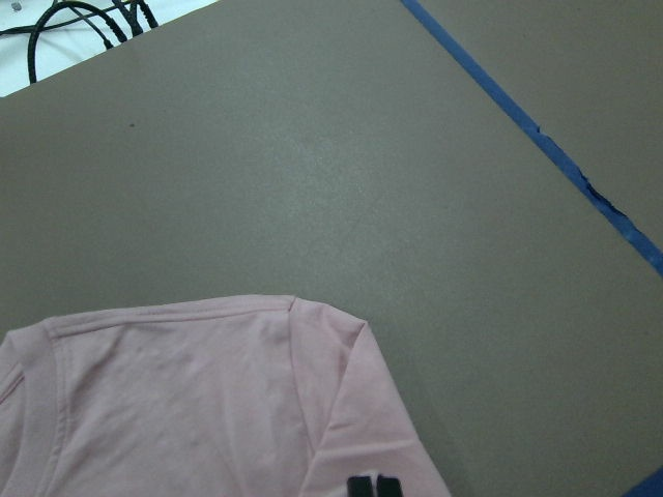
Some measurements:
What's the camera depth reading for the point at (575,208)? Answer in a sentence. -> The point at (575,208) appears at a camera distance of 26.8 cm.
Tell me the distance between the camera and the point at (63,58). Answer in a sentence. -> In this image, the depth of the point at (63,58) is roughly 48.4 cm.
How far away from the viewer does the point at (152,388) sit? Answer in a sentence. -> Relative to the camera, the point at (152,388) sits at a depth of 24.2 cm.
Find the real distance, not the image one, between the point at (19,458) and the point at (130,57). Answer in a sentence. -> The actual distance between the point at (19,458) and the point at (130,57) is close to 26.7 cm.
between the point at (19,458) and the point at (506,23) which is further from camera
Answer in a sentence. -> Checking the point at (19,458) against the point at (506,23), the farther from the camera turns out to be the point at (506,23).
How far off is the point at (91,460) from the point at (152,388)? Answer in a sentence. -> The distance separating the point at (152,388) and the point at (91,460) is roughly 4.2 cm.
